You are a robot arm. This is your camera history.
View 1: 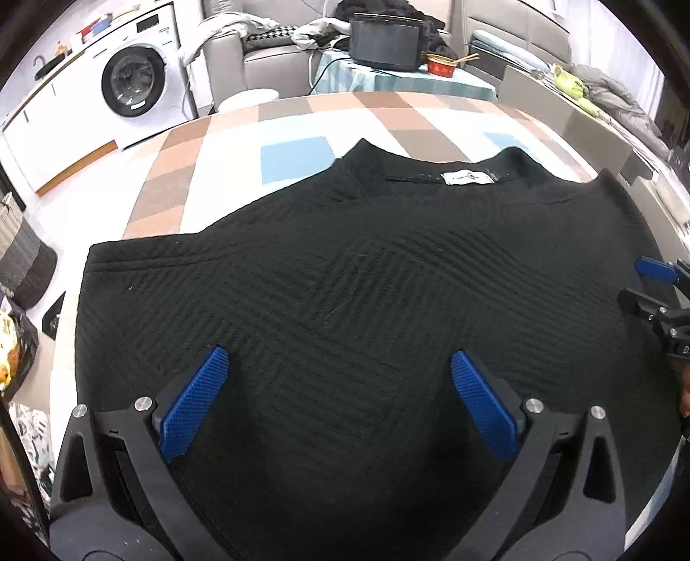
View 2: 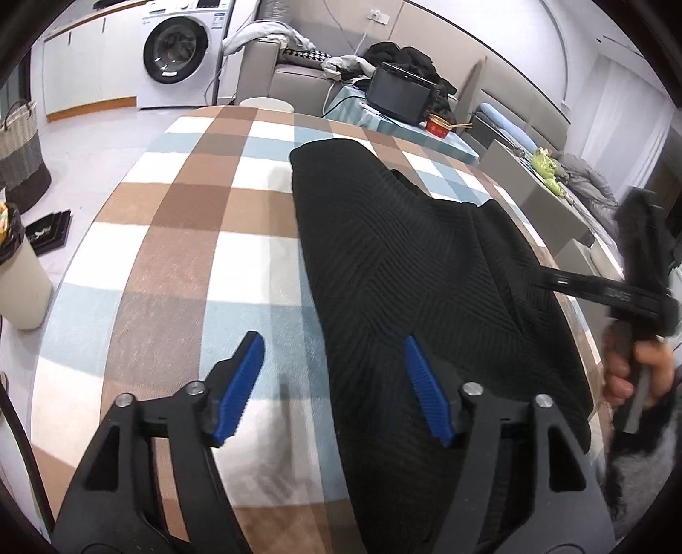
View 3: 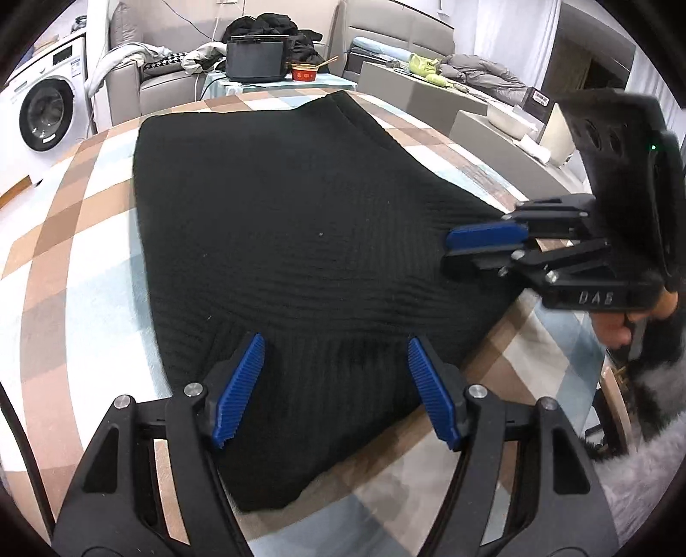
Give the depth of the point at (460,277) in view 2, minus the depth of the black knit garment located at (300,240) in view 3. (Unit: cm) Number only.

5.1

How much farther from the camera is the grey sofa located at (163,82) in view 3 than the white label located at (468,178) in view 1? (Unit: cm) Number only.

79.6

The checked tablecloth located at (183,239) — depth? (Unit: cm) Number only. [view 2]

18.7

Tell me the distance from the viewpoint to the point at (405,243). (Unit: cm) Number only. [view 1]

14.0

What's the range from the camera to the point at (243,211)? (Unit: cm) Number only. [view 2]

22.5

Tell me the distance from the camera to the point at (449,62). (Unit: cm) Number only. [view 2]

178.9

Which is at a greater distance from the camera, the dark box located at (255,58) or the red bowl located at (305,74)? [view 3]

red bowl

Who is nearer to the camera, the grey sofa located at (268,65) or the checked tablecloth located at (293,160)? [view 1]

checked tablecloth

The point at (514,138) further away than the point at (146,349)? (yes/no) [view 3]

yes

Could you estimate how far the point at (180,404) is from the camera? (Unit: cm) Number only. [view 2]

6.3

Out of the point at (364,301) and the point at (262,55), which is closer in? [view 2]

point at (364,301)

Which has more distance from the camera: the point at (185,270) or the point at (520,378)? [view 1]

point at (185,270)

